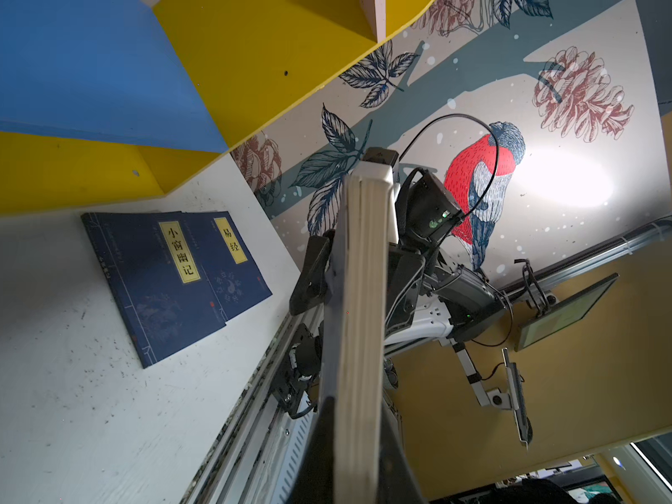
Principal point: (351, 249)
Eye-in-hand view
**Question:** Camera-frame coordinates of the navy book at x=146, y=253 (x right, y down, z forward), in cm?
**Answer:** (-27.2, 0.9, 37.7)

